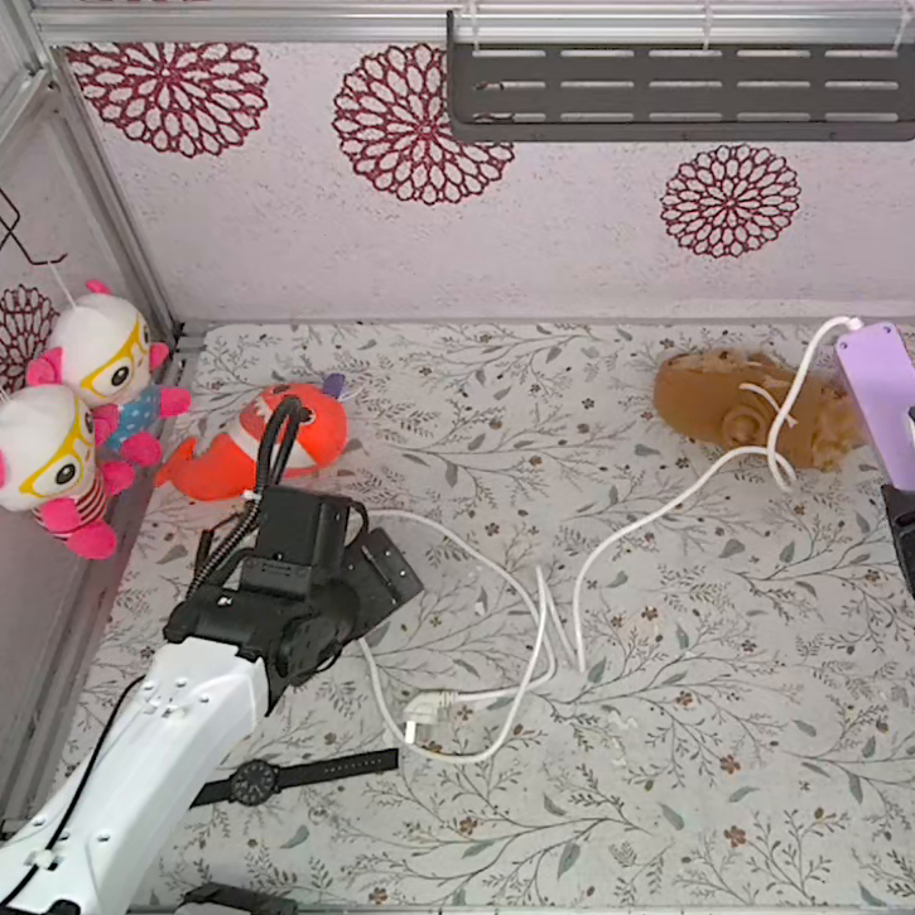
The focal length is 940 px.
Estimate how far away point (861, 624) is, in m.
0.972
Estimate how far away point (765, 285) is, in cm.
125.1
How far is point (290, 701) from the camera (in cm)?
91.5
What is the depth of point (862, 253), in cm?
121.4
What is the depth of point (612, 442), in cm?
112.5
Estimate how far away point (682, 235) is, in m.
1.190
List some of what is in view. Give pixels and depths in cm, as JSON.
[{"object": "black wrist watch", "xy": [256, 780], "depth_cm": 86.1}]
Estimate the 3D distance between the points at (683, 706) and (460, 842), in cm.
24.2
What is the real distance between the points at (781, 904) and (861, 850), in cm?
8.8
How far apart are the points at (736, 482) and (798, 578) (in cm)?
13.5
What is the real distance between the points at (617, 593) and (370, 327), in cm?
51.4
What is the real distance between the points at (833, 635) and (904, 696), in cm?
8.7
